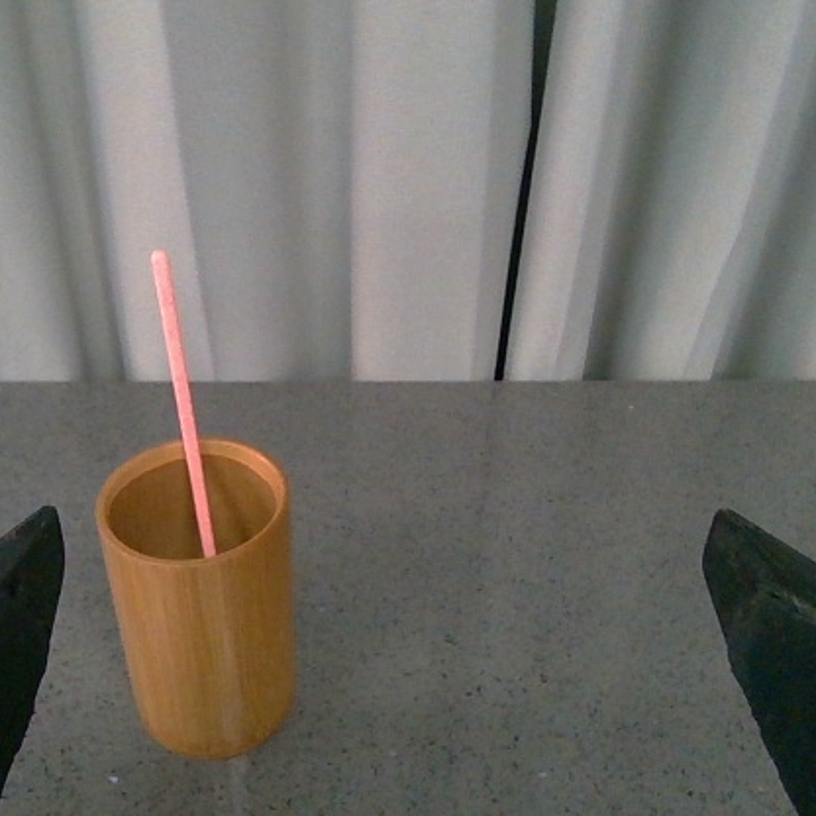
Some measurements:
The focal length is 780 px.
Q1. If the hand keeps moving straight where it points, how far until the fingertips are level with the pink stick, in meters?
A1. 0.246 m

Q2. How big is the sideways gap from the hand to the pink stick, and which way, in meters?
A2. left: 0.073 m

